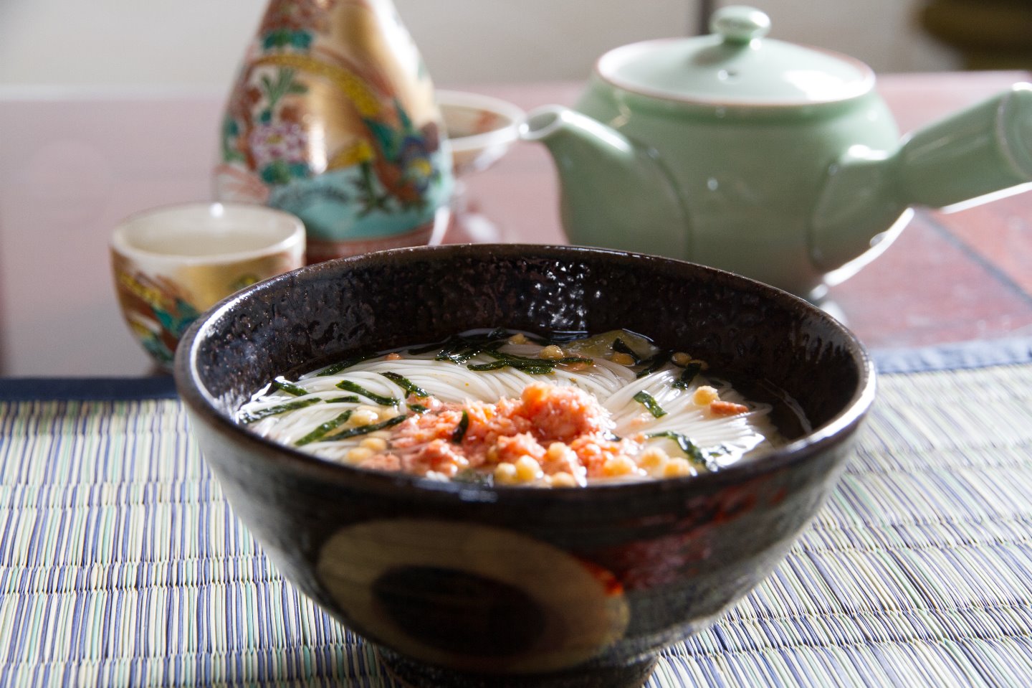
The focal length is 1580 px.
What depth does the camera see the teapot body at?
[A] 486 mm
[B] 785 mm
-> A
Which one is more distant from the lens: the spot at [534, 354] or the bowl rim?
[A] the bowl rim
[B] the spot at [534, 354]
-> B
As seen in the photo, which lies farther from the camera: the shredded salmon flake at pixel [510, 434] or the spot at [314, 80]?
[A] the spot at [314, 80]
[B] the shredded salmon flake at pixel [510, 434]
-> A
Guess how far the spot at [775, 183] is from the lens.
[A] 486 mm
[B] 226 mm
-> A
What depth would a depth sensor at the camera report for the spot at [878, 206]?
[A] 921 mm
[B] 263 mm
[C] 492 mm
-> C
